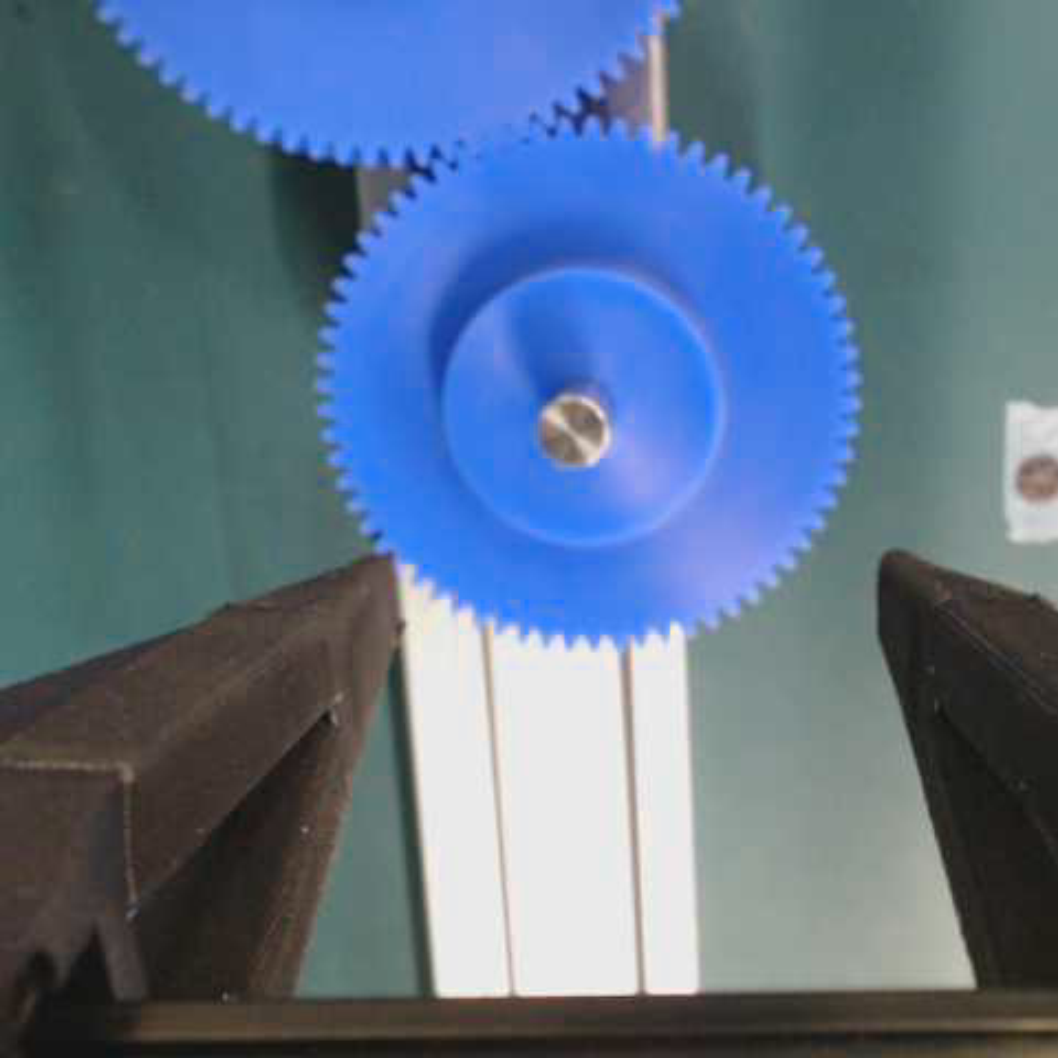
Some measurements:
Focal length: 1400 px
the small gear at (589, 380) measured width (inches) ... 4
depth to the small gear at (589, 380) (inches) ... 10
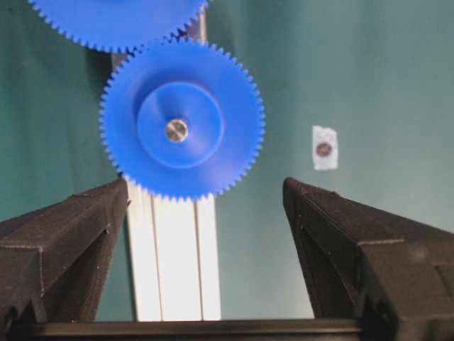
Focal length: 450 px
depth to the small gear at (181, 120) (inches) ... 10
